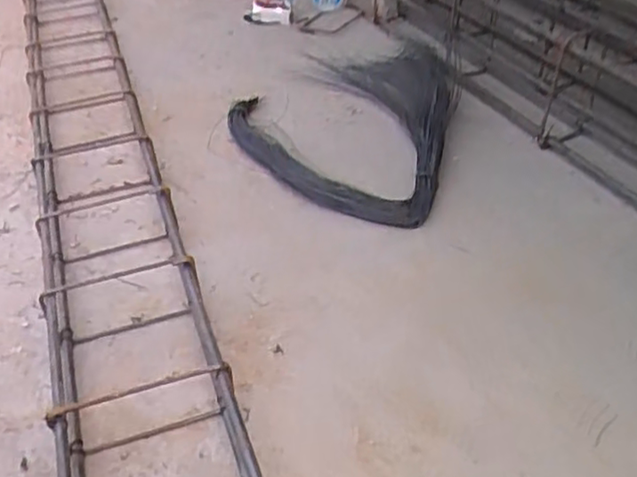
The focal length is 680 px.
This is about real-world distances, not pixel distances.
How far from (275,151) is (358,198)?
5.30 inches

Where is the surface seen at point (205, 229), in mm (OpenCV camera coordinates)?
(-137, -11, 825)

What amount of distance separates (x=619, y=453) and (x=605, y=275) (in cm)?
21.8

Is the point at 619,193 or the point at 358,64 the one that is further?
the point at 358,64

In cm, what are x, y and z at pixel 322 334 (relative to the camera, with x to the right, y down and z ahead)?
(0.4, 9.6, 67.7)

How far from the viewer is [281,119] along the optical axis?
95.9cm

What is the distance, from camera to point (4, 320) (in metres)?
0.712

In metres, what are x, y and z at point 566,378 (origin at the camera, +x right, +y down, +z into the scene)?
(0.221, 0.125, 0.603)

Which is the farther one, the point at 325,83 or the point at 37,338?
the point at 325,83

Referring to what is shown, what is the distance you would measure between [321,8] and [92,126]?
471 millimetres

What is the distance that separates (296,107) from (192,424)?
54.8 centimetres

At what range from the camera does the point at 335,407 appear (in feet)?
1.977

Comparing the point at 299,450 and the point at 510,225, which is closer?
the point at 299,450

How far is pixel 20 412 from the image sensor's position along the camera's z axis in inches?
24.42

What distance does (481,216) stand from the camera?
795 mm

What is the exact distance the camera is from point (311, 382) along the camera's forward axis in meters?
0.629

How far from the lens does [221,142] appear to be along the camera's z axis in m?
0.942

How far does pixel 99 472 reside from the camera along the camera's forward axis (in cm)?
55.9

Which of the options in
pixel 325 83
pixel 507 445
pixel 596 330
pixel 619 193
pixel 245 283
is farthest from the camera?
pixel 325 83

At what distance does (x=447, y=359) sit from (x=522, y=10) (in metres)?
0.691

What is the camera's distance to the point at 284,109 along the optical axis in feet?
3.268

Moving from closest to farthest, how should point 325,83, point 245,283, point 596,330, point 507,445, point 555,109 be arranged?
1. point 507,445
2. point 596,330
3. point 245,283
4. point 555,109
5. point 325,83

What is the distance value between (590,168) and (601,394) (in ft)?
1.169
